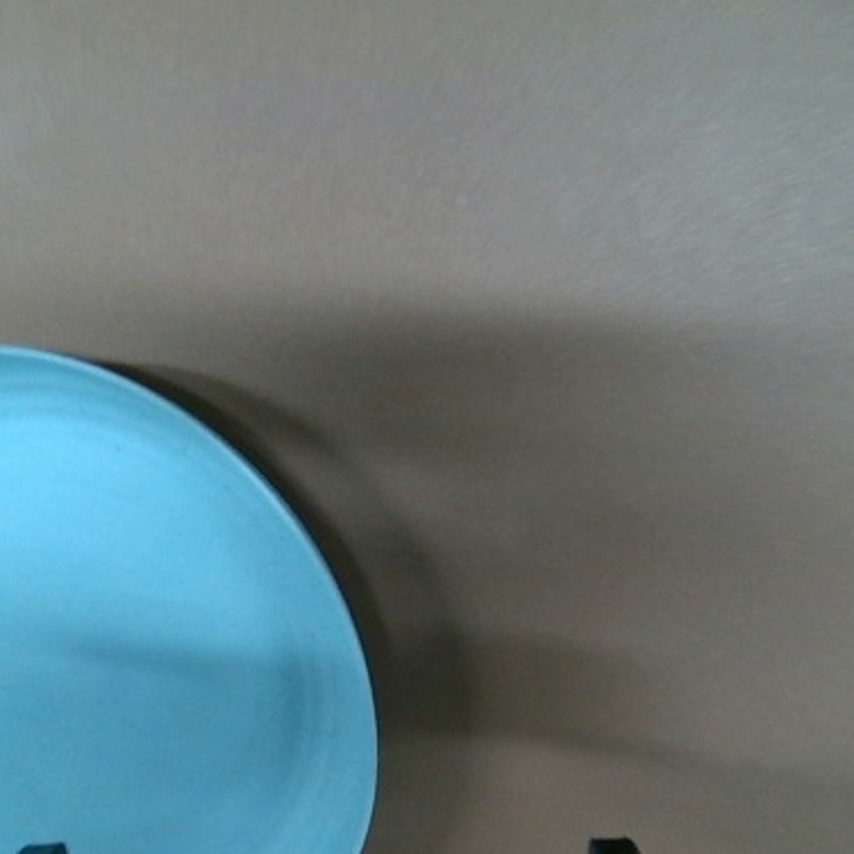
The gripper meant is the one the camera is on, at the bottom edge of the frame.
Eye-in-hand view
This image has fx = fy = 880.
To point right at the blue plate @ (35, 614), the image-frame shift for the gripper is up.
The blue plate @ (35, 614) lies to the gripper's left.
Along the tool axis, the blue plate @ (35, 614) sits beyond the tool tip by 10.3 cm.
